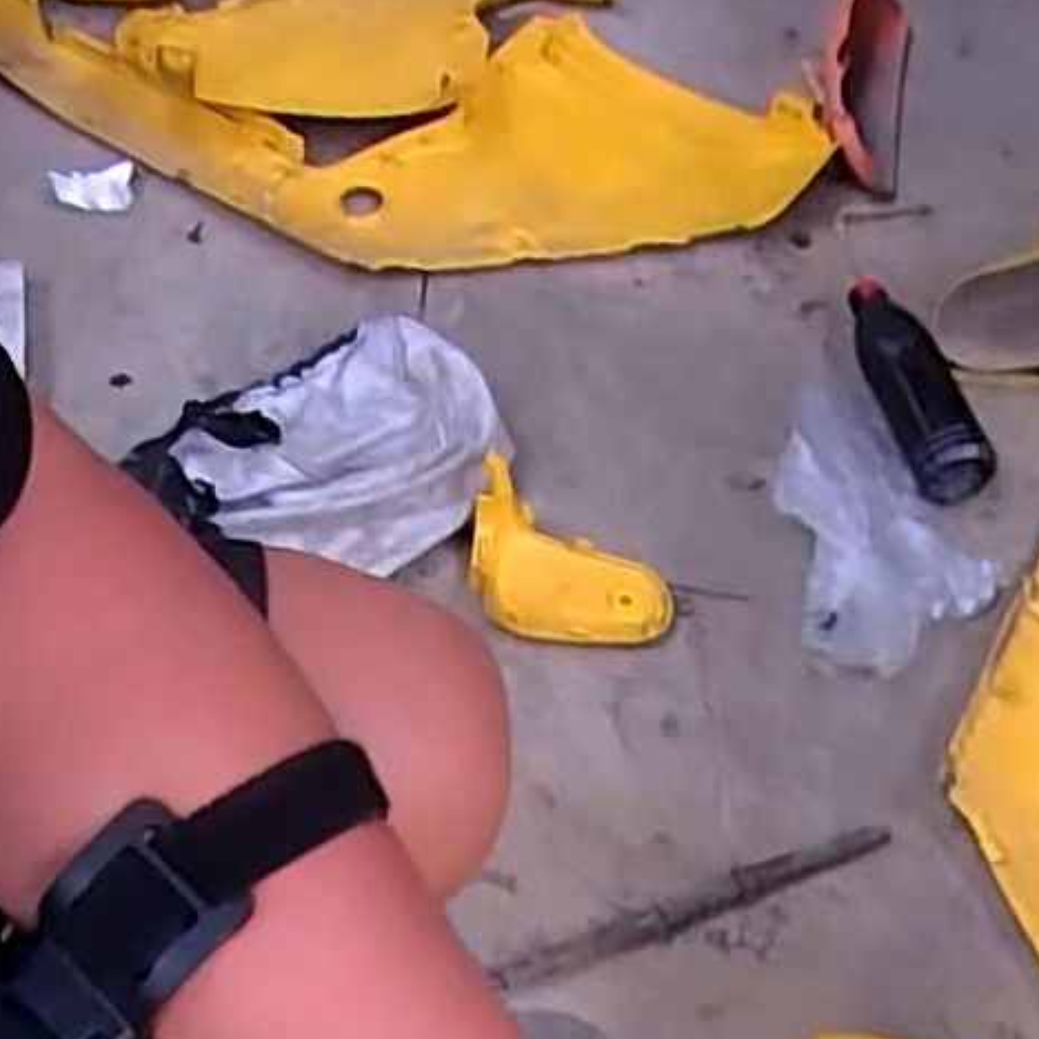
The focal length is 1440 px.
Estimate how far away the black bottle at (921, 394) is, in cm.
117.9
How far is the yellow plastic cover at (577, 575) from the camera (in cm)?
103.0
